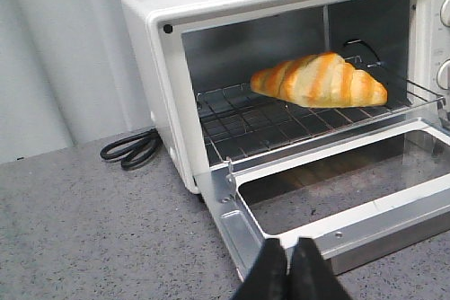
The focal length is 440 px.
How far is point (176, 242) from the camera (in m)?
0.417
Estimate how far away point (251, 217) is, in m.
0.380
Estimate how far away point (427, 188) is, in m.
0.397
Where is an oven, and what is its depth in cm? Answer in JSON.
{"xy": [364, 180], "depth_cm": 47.7}
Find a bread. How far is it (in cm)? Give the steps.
Location: (320, 80)
Edge pixels: (318, 55), (318, 107)
Size in pixels = 107 - 55 = 52 px
Real size ≈ 5.7 cm
Distance from the camera = focal length · real size / size in pixels = 440 · 5.7 / 52 = 48.2 cm
